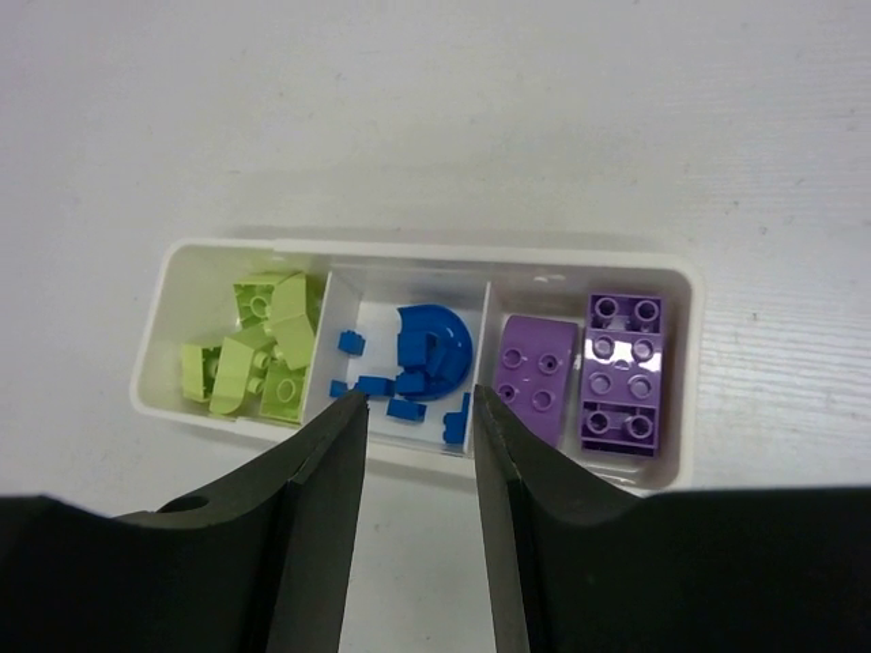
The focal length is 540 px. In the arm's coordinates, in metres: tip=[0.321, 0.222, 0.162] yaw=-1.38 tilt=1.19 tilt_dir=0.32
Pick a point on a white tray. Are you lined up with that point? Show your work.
White tray: pixel (487, 282)
Where the gripper would land if lowered vertically: (515, 442)
Offset right in the image: about 0.000 m
Offset up in the image: about 0.071 m
Image right, in the arm's axes = (cos(yaw), sin(yaw)) = (cos(-1.38), sin(-1.38)) = (0.190, -0.982)
Image up, in the arm's axes = (-sin(yaw), cos(yaw)) = (0.982, 0.190)
Move = offset right * image right + offset up * image up = 0.000 * (0.190, -0.982) + 0.071 * (0.982, 0.190) = (0.070, 0.013) m
Target = tip + move = (0.321, 0.222) + (0.070, 0.013) = (0.391, 0.235) m
Distance to move = sqrt(0.070^2 + 0.013^2) = 0.071 m
Lined up (within 0.02 m)? 0.071 >= 0.02, so no
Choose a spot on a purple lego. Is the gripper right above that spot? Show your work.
Purple lego: pixel (536, 350)
Where the gripper would land if lowered vertically: (515, 442)
Offset right in the image: about 0.021 m
Offset up in the image: about 0.036 m
Image right, in the arm's axes = (cos(yaw), sin(yaw)) = (cos(-1.38), sin(-1.38)) = (0.190, -0.982)
Image up, in the arm's axes = (-sin(yaw), cos(yaw)) = (0.982, 0.190)
Move = offset right * image right + offset up * image up = 0.021 * (0.190, -0.982) + 0.036 * (0.982, 0.190) = (0.039, -0.014) m
Target = tip + move = (0.321, 0.222) + (0.039, -0.014) = (0.360, 0.208) m
Distance to move = sqrt(0.039^2 + (-0.014)^2) = 0.041 m
Lined up (within 0.02 m)? 0.041 >= 0.02, so no
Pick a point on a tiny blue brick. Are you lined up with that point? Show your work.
Tiny blue brick: pixel (400, 408)
Where the gripper would land if lowered vertically: (515, 442)
Offset right in the image: about -0.054 m
Offset up in the image: about 0.017 m
Image right, in the arm's axes = (cos(yaw), sin(yaw)) = (cos(-1.38), sin(-1.38)) = (0.190, -0.982)
Image up, in the arm's axes = (-sin(yaw), cos(yaw)) = (0.982, 0.190)
Move = offset right * image right + offset up * image up = -0.054 * (0.190, -0.982) + 0.017 * (0.982, 0.190) = (0.006, 0.056) m
Target = tip + move = (0.321, 0.222) + (0.006, 0.056) = (0.327, 0.278) m
Distance to move = sqrt(0.006^2 + 0.056^2) = 0.056 m
Lined up (within 0.02 m)? 0.056 >= 0.02, so no
